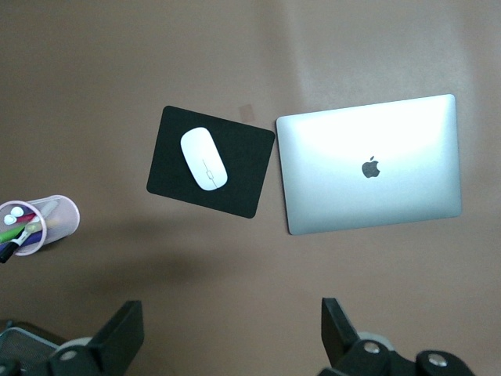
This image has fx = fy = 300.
Q1. Suppose you drive the end effector forward by 800 millimeters. Would you still come up short of the silver-grey laptop seen at <373, 164>? Format: JSON
A1. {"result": false}

Q2. left or right of the gripper, the silver-grey laptop seen at <373, 164>? Format: JSON
A2. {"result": "right"}

Q3. Camera frame question: should the TCP go up or down to point at the silver-grey laptop seen at <373, 164>? Format: JSON
A3. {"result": "up"}

